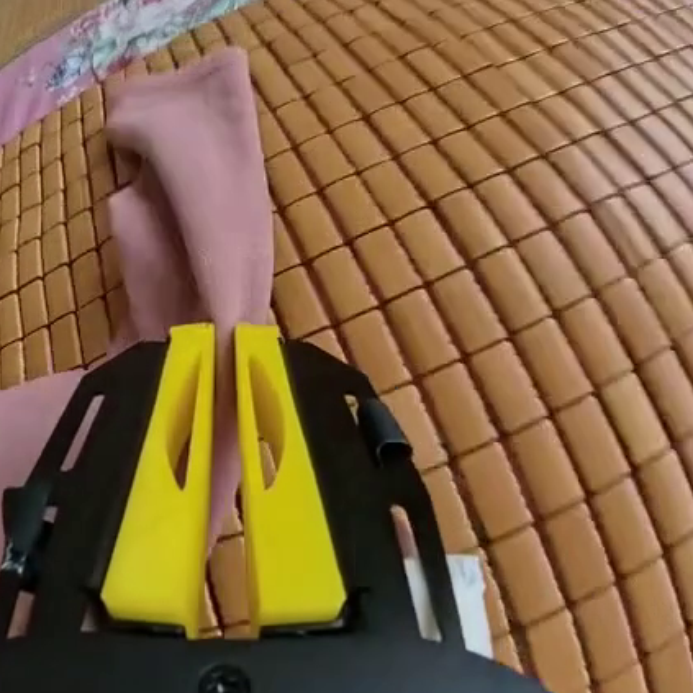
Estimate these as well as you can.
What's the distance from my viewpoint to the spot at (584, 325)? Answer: approx. 199 mm
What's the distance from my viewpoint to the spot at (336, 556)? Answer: approx. 67 mm
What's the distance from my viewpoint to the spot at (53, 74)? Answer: approx. 346 mm
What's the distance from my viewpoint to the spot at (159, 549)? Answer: approx. 62 mm
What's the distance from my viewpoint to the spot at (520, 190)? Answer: approx. 225 mm
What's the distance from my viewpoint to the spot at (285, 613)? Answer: approx. 59 mm
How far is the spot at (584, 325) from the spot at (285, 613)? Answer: approx. 188 mm
